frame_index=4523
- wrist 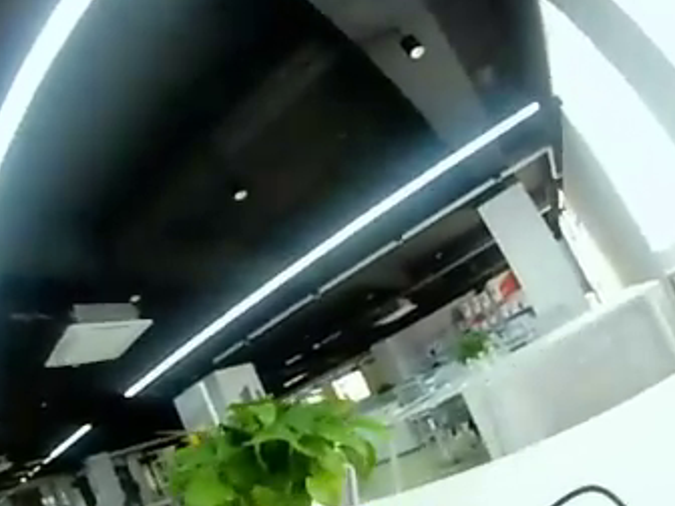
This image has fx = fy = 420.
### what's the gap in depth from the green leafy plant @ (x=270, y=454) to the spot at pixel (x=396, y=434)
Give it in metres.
3.22 metres

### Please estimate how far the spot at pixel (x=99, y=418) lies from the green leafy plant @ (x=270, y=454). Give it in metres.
5.63 metres

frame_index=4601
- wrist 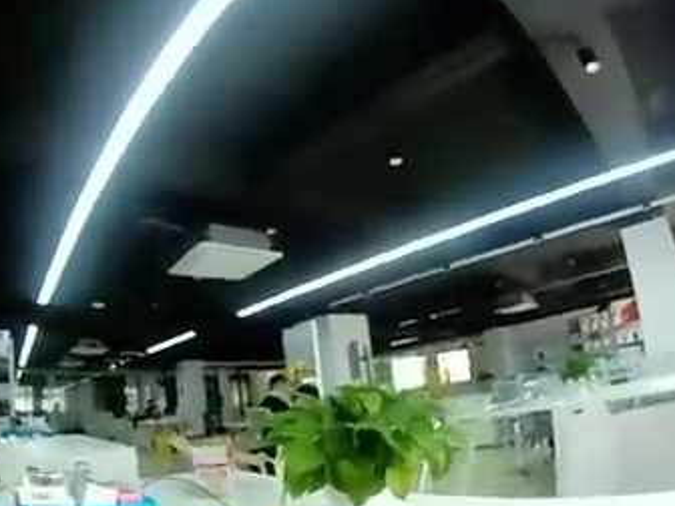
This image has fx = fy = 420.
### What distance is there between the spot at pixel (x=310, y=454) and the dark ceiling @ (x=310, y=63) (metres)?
2.21 metres

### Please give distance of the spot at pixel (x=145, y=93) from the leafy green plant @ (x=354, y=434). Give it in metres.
2.00 metres

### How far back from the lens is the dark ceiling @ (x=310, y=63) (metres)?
2.32 metres

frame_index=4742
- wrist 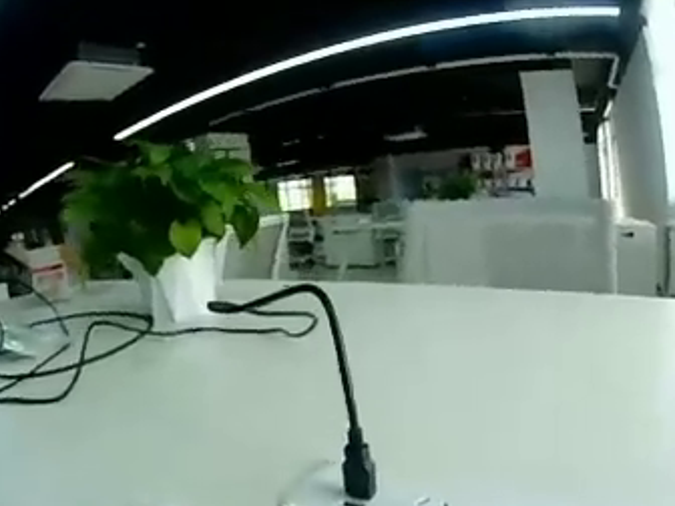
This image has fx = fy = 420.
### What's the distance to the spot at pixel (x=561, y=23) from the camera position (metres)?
3.33 metres

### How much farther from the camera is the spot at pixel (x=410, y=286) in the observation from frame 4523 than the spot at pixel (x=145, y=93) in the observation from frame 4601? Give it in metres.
3.78 metres

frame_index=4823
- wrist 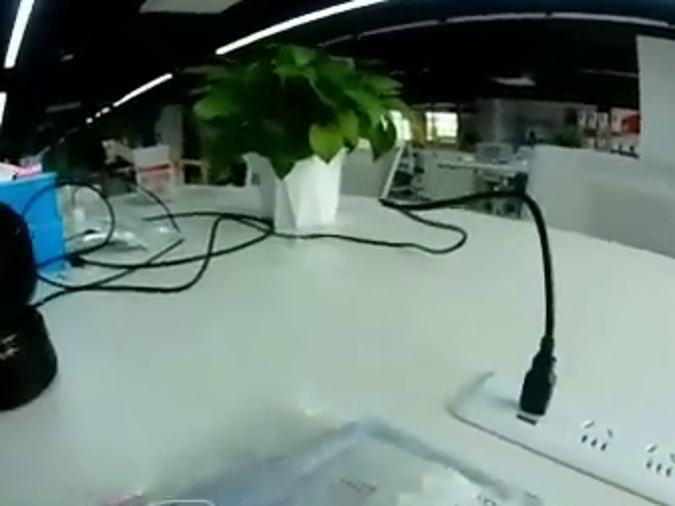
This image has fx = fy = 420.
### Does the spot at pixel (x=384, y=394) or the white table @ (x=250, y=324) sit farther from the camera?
the white table @ (x=250, y=324)

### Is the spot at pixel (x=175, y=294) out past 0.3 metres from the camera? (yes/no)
yes

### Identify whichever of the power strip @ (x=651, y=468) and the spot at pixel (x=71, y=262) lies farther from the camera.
the spot at pixel (x=71, y=262)

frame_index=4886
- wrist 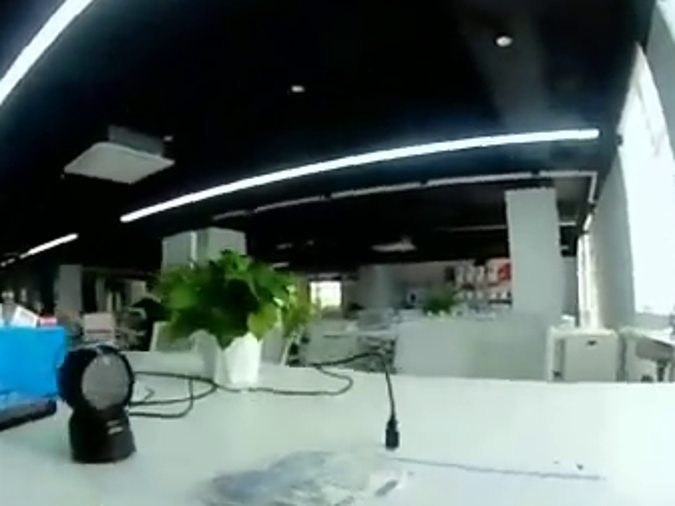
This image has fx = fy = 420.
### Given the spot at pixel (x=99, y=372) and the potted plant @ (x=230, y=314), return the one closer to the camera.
the spot at pixel (x=99, y=372)

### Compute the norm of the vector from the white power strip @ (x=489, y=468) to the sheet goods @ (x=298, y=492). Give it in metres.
0.22 metres

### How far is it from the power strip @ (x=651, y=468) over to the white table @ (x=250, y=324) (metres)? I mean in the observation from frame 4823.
0.31 metres

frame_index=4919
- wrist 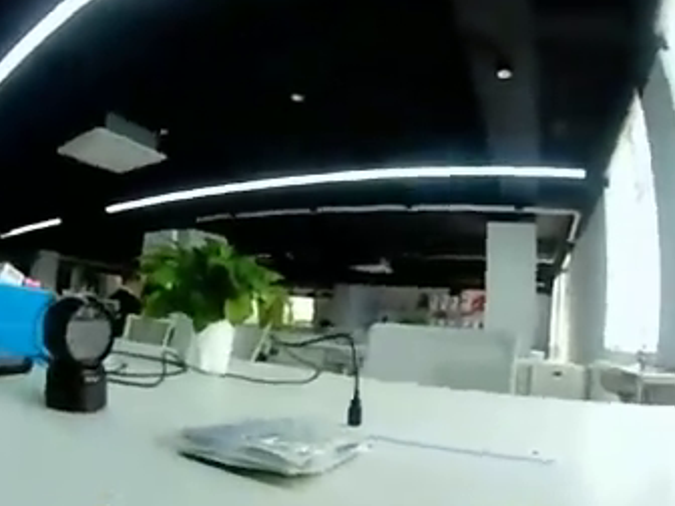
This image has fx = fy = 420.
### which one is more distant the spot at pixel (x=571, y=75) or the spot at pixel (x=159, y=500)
the spot at pixel (x=571, y=75)

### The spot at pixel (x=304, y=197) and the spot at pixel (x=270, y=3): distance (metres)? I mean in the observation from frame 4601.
1.91 metres

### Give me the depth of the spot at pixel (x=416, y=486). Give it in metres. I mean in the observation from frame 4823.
0.15 metres

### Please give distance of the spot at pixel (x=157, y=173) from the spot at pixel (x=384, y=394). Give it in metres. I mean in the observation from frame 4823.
1.12 metres

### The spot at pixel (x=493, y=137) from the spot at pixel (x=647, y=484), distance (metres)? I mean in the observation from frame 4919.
3.66 metres

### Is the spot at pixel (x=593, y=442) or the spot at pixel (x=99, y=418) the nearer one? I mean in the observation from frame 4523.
the spot at pixel (x=593, y=442)

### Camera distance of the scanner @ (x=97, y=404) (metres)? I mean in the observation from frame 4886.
0.40 metres

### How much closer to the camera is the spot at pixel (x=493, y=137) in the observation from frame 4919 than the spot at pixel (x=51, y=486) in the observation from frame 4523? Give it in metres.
0.54 metres

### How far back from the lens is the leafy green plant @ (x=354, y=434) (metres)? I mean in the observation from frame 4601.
0.67 metres

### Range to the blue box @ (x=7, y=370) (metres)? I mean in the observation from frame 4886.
0.55 metres

